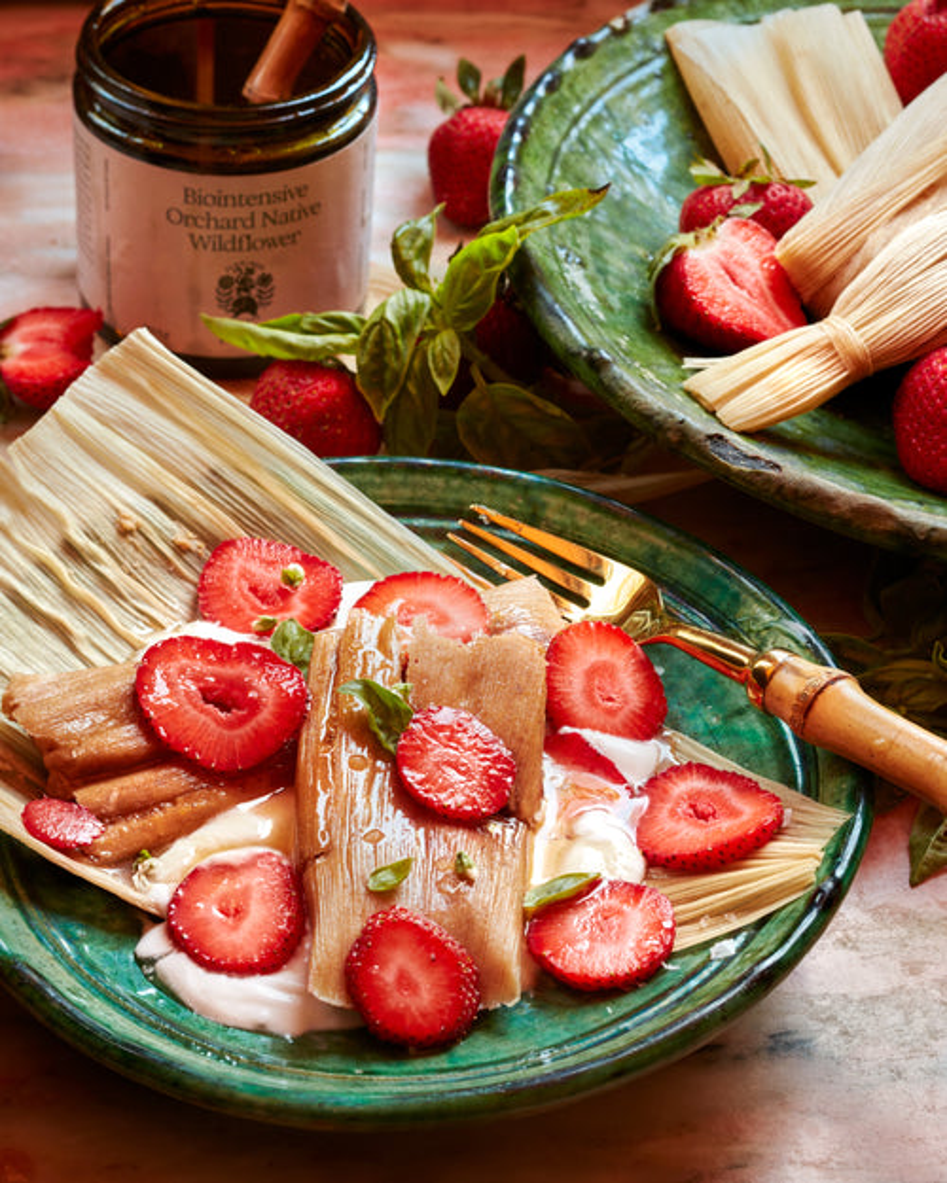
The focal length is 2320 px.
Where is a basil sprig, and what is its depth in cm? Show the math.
Position in the image: (438, 347)
Edges: (203, 317), (620, 423)
Span in pixels = sqrt((620 - 203)^2 + (423 - 317)^2) = 430 px
True span: about 10.8 cm
Distance from the camera = focal length * true span / span in pixels = 2320 * 10.8 / 430 = 58.3 cm
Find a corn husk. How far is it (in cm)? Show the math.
Position in the image: (750, 873)
Edges: (675, 947), (811, 799)
Span in pixels = sqrt((811 - 675)^2 + (947 - 799)^2) = 201 px
True span: about 4.0 cm
Distance from the camera = focal length * true span / span in pixels = 2320 * 4.0 / 201 = 46.2 cm
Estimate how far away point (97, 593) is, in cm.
52.7
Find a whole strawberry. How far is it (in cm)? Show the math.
Position in the image: (470, 141)
Edges: (451, 220), (518, 57)
Span in pixels = sqrt((518 - 451)^2 + (220 - 57)^2) = 176 px
True span: about 5.4 cm
Distance from the camera = focal length * true span / span in pixels = 2320 * 5.4 / 176 = 71.2 cm
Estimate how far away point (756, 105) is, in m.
0.671
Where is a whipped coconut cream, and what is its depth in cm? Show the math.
Position in the image: (275, 829)
Edges: (142, 966), (669, 761)
Span in pixels = sqrt((669 - 142)^2 + (966 - 761)^2) = 565 px
True span: about 11.4 cm
Distance from the camera = focal length * true span / span in pixels = 2320 * 11.4 / 565 = 46.8 cm
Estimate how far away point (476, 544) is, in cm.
54.3
